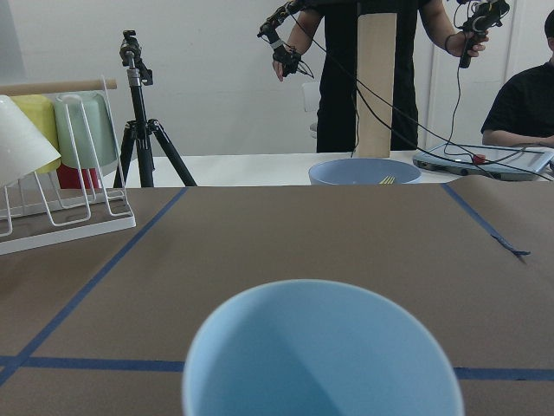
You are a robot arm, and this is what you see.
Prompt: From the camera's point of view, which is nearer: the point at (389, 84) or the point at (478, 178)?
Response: The point at (478, 178), I think.

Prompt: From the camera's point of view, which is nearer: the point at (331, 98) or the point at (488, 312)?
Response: The point at (488, 312), I think.

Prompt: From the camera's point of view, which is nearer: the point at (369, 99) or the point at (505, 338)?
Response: The point at (505, 338), I think.

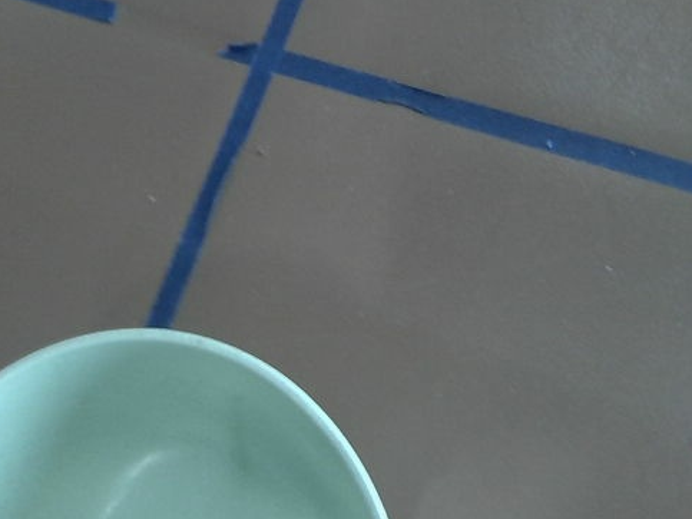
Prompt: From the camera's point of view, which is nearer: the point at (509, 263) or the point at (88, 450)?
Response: The point at (88, 450), I think.

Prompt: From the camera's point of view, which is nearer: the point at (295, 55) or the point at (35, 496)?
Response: The point at (35, 496), I think.

